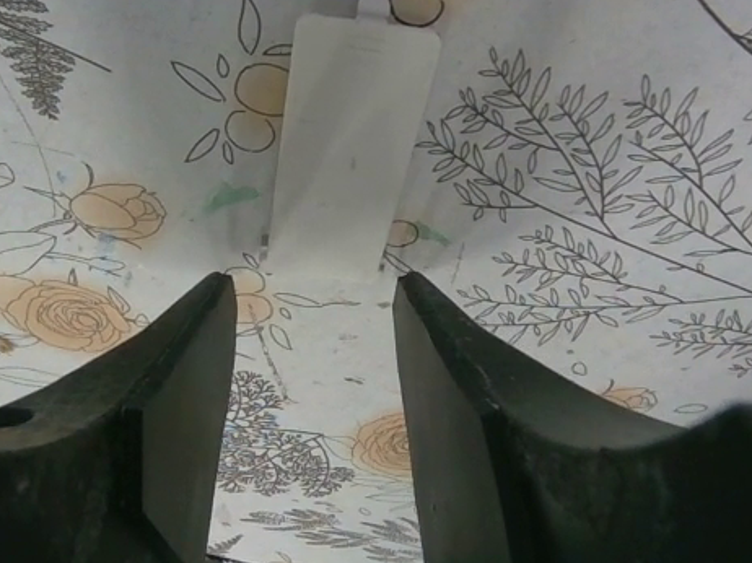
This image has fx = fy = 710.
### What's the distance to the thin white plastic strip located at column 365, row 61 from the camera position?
0.120 m

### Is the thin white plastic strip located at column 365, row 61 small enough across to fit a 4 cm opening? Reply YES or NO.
YES

